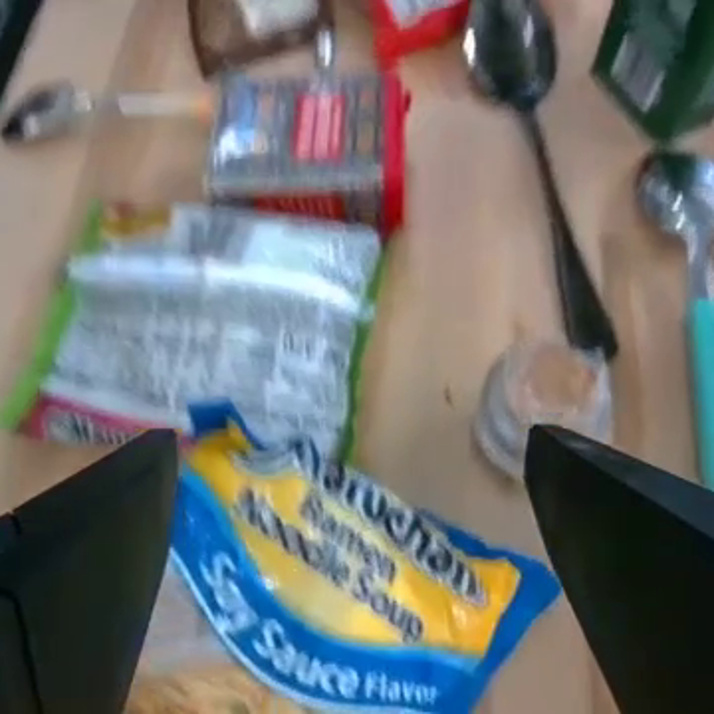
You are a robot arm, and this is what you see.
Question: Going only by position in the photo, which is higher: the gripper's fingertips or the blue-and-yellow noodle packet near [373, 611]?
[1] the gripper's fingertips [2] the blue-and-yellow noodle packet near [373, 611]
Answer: 1

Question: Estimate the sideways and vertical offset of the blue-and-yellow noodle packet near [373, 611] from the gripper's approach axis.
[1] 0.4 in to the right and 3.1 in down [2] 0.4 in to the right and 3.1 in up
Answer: 1

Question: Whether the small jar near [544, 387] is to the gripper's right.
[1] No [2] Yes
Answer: 2

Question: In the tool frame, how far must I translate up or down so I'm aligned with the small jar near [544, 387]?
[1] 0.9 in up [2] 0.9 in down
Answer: 2

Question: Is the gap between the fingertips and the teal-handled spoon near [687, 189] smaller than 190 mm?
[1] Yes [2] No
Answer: 2

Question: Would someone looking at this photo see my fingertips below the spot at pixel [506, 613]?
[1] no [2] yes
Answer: 1

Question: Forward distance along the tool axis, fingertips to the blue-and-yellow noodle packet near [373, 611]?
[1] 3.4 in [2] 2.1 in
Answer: 2

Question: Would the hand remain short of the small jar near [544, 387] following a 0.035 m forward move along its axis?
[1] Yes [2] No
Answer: 1

